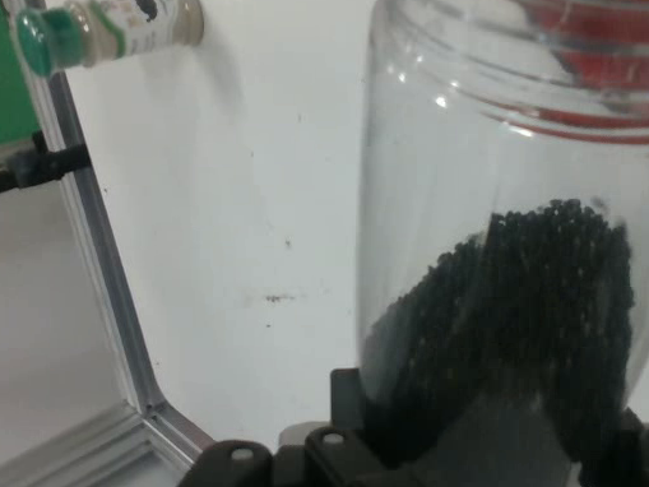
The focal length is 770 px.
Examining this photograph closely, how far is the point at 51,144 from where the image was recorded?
91.5 centimetres

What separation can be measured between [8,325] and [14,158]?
2.587ft

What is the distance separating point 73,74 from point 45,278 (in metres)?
1.056

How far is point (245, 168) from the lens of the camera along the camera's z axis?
0.509m

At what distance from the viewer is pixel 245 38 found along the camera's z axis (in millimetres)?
453

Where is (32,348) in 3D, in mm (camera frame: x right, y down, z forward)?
(-514, 186, 1370)

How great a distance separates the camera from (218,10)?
46.5 centimetres

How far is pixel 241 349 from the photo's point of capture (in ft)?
2.036

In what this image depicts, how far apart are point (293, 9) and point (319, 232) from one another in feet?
0.427

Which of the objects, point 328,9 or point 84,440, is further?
point 84,440

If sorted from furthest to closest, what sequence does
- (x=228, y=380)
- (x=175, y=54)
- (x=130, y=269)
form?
1. (x=130, y=269)
2. (x=228, y=380)
3. (x=175, y=54)

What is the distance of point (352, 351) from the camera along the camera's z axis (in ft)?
1.599

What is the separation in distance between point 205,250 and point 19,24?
8.76 inches

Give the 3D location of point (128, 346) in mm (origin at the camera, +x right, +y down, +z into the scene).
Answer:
(-255, 134, 1007)

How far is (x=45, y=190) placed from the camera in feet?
7.141

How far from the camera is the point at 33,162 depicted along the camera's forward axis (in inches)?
30.53

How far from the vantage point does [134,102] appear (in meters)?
0.603

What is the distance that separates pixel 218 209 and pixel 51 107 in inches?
16.52

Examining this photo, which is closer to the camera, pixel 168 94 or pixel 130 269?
pixel 168 94

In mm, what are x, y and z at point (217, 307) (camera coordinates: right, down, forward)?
(-87, 53, 627)

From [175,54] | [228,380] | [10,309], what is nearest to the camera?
[175,54]

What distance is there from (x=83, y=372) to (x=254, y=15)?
968 mm
